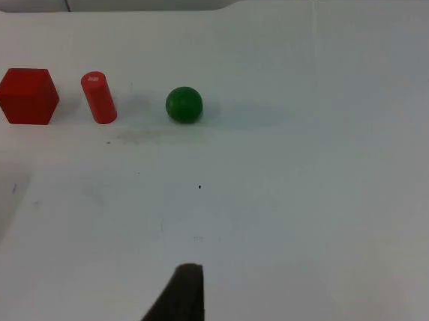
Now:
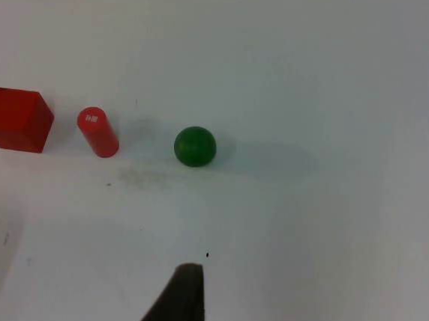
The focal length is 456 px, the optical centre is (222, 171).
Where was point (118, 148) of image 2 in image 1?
[116, 117]
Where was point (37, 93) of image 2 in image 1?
[46, 70]
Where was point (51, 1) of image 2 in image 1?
[57, 23]
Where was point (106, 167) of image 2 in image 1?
[105, 131]
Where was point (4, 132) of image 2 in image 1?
[16, 98]
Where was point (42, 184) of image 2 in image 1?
[48, 147]
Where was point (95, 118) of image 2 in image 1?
[96, 78]
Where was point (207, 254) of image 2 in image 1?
[199, 187]
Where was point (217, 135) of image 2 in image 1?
[203, 102]
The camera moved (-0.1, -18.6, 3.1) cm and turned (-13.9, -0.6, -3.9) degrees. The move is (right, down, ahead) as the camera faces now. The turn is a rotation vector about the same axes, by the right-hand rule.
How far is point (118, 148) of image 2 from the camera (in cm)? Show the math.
In image 1: (116, 117)
Lens distortion: small
Corrected for the turn = (116, 117) rotated by (13.9, 0.6, 3.9) degrees = (123, -8)
Disparity in y = -8 - 148 = -156 px
Pixels from centre = -8 - 171 = -179 px
Depth = (focal length · move down - pixels from centre · move ahead) / disparity = (456 · (-18.6) - (-179) · 3.1) / (-156) = (-8481.6 - (-554.9)) / (-156) = -7926.7 / (-156) = 50.8 cm
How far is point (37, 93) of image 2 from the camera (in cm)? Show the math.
In image 1: (46, 70)
Lens distortion: small
Corrected for the turn = (46, 70) rotated by (13.9, 0.6, 3.9) degrees = (47, -68)
Disparity in y = -68 - 93 = -161 px
Pixels from centre = -68 - 171 = -239 px
Depth = (focal length · move down - pixels from centre · move ahead) / disparity = (456 · (-18.6) - (-239) · 3.1) / (-161) = (-8481.6 - (-740.9)) / (-161) = -7740.7 / (-161) = 48.1 cm
